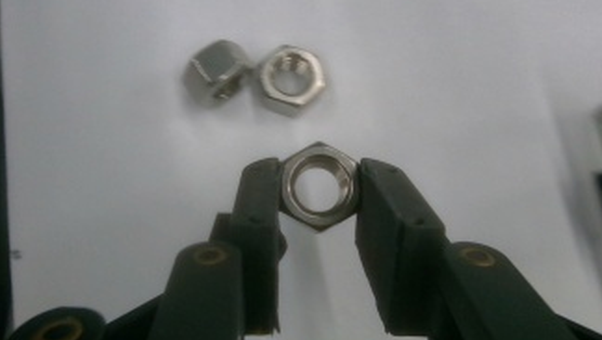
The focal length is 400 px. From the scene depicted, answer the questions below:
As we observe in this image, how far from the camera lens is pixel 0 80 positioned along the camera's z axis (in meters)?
0.136

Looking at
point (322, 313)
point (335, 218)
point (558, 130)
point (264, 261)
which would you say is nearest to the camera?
point (264, 261)

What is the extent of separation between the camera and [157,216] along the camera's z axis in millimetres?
133

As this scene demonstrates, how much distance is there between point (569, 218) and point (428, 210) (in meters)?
0.103

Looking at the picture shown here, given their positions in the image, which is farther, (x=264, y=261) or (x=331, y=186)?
(x=331, y=186)

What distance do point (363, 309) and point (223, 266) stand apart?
8.3 cm

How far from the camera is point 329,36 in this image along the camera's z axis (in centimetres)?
15.1

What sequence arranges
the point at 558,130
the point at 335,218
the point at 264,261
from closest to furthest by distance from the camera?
the point at 264,261 < the point at 335,218 < the point at 558,130

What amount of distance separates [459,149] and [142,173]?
0.372 feet

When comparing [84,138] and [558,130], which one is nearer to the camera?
[84,138]

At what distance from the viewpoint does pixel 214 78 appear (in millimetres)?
123

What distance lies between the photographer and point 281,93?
136 millimetres

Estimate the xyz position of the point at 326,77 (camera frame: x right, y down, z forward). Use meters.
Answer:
(0.009, -0.034, 0.148)

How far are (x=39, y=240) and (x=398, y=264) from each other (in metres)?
0.117

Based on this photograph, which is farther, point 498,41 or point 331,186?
point 498,41

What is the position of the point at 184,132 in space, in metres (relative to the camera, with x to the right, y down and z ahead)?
(-0.041, -0.013, 0.139)

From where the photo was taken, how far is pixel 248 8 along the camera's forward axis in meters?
0.148

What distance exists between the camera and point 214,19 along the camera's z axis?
0.480ft

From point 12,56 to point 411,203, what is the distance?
143mm

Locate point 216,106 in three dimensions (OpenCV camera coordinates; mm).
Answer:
(-30, -22, 141)

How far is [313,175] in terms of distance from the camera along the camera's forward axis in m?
0.138

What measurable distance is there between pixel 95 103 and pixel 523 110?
156mm

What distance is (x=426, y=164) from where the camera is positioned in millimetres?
147
